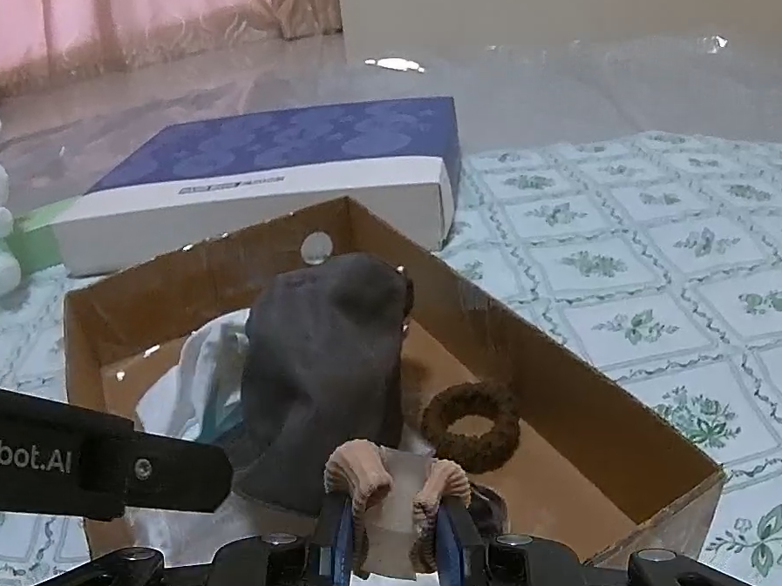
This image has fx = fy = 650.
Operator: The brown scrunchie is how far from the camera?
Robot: 33.9 centimeters
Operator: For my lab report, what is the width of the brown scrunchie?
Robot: 4.8 centimeters
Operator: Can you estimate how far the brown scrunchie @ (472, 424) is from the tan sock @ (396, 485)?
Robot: 20.4 centimeters
